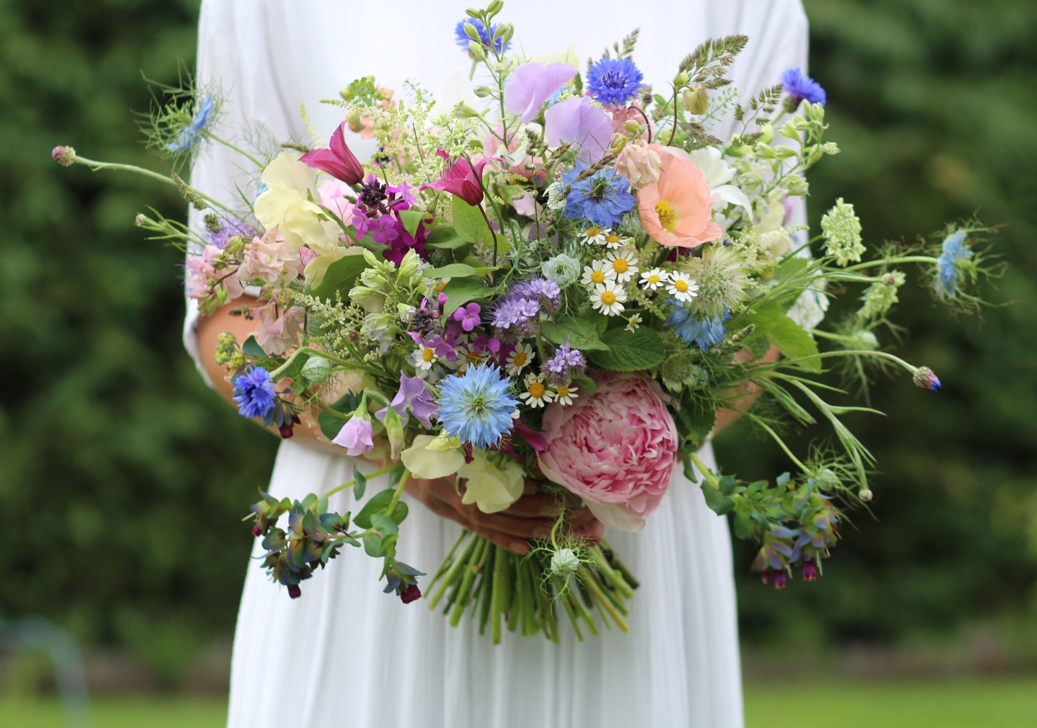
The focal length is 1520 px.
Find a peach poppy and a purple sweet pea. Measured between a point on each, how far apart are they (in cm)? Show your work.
Peach poppy: pixel (677, 204), depth ≈ 98.0 cm
Purple sweet pea: pixel (534, 87), depth ≈ 99.0 cm
Offset across the image ≈ 12.0 cm
Depth offset = 99.0 − 98.0 = 1.0 cm
Total distance = √(offset across the image² + depth offset²) = √(12.0² + 1.0²) = 12.0 cm
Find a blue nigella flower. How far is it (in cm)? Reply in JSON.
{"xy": [476, 405], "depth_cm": 92.9}
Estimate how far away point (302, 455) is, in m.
1.22
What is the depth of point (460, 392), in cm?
92.9
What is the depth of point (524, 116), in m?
0.99
